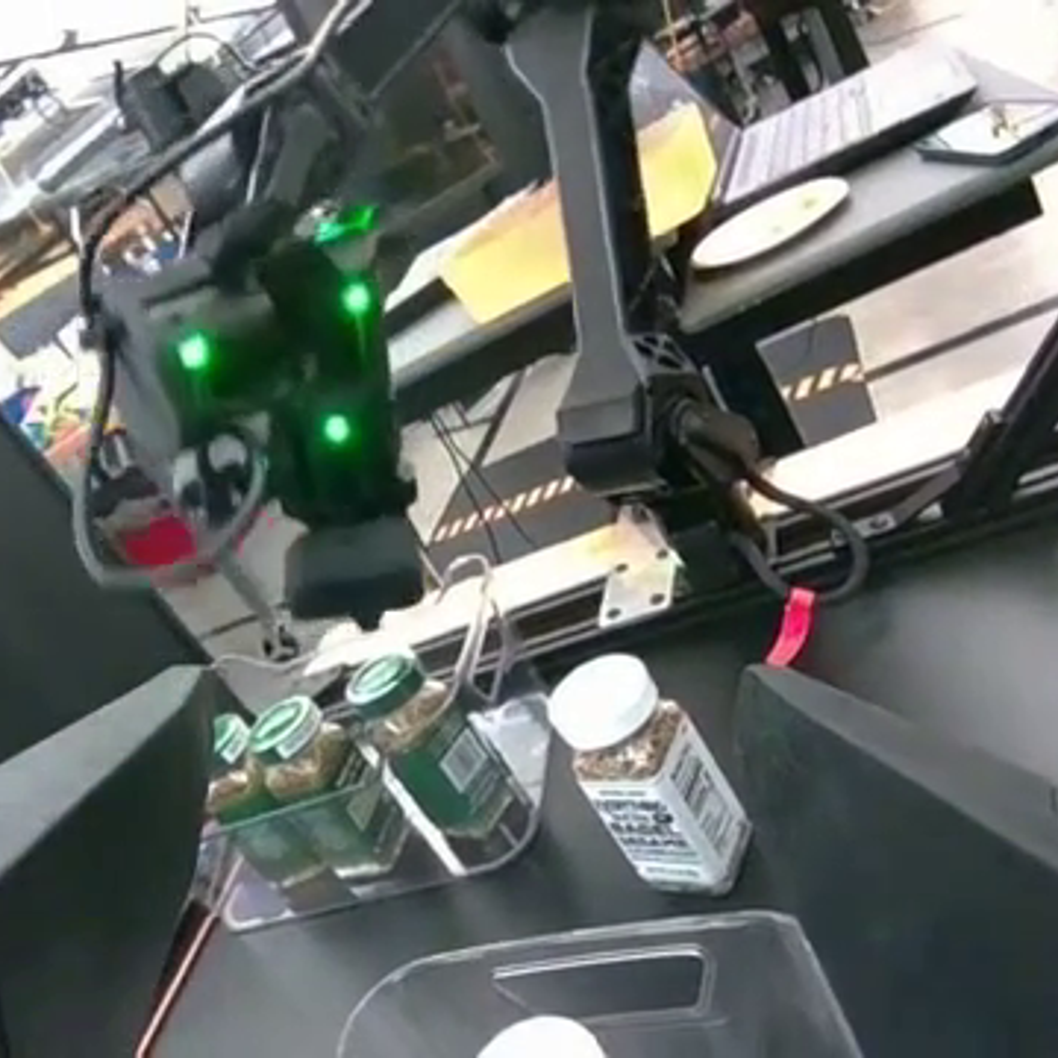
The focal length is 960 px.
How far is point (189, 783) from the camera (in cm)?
9.5
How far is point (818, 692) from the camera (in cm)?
9.6
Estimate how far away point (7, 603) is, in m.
1.68
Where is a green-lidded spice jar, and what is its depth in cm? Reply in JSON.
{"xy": [315, 765], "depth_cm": 54.0}
